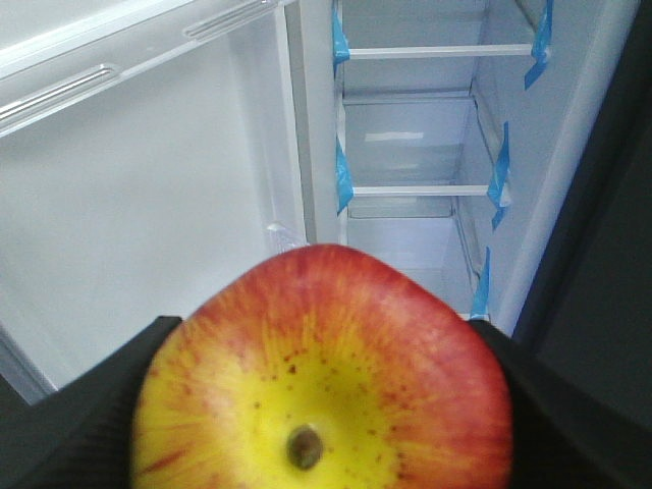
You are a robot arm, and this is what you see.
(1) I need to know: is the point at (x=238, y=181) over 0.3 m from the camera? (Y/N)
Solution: Y.
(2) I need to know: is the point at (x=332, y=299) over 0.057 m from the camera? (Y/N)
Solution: Y.
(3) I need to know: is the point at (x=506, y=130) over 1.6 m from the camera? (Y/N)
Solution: N.
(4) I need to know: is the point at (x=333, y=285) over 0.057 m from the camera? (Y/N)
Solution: Y.
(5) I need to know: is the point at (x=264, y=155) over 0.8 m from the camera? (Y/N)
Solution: N.
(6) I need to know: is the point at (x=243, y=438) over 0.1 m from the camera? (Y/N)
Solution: N.
